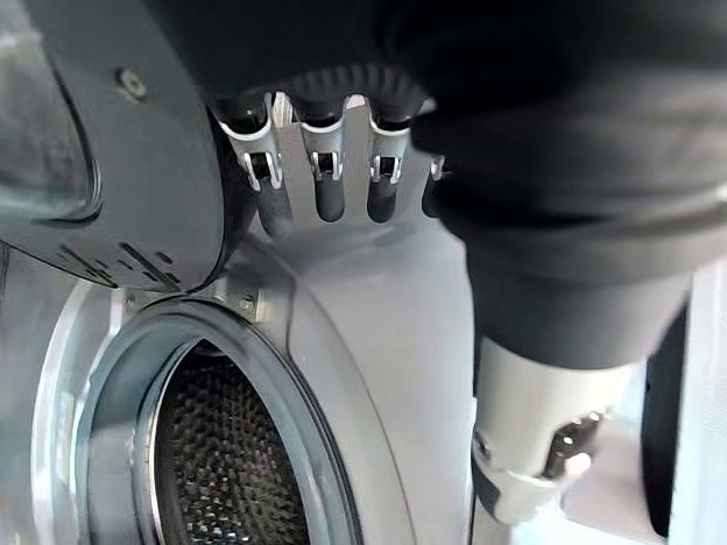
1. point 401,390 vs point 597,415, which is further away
Point 401,390
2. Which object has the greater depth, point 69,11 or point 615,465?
Point 615,465
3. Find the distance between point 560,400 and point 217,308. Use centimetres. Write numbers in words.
Twenty-seven centimetres
